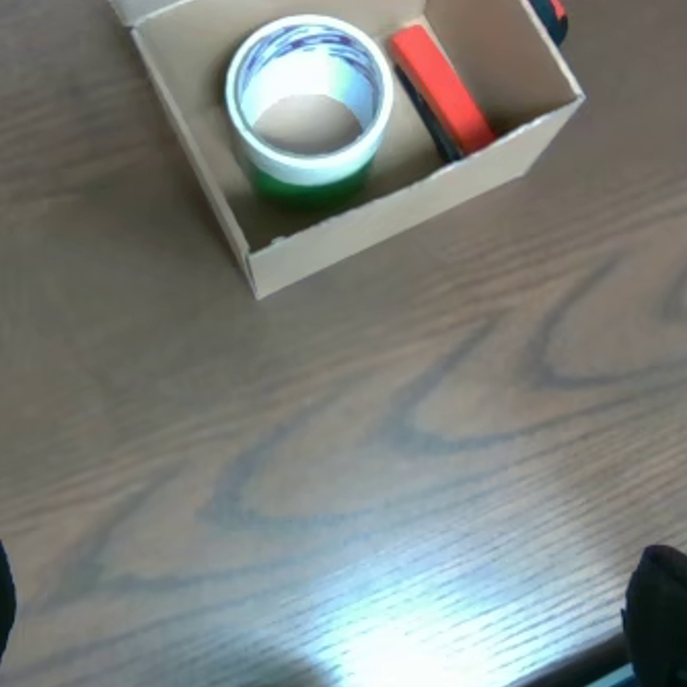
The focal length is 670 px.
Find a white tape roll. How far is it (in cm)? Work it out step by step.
Location: (307, 54)
Opposite edges: (291, 16), (331, 186)
Span in the image = √((331 − 291)² + (186 − 16)²) = 175 px
Actual span ≈ 9.3 cm
Distance = focal length × actual span ÷ span in the image = 670 × 9.3 ÷ 175 = 35.6 cm
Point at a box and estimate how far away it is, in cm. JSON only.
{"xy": [190, 11], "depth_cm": 34.7}
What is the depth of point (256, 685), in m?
0.380
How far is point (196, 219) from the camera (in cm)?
42.4
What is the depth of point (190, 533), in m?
0.393
